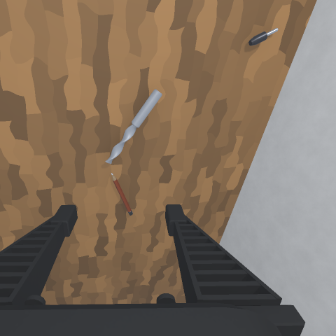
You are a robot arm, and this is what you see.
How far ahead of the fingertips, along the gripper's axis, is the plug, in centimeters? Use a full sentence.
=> The gripper's remaining advance to be level with the plug is 20.8 centimetres.
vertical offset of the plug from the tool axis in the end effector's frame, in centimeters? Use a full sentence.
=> Measured in the wrist cam image, the plug's vertical distance from the end effector's aim line is 12.1 centimetres up.
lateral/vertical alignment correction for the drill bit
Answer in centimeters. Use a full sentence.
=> The horizontal and vertical correction to target the drill bit is 0.6 centimetres to the right and 1.6 centimetres up.
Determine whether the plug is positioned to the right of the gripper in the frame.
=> yes
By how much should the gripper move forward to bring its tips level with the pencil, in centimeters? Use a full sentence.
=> Ignoring sideways offset, the pencil is ahead of the fingertips along the gripper's axis by 21.2 centimetres.
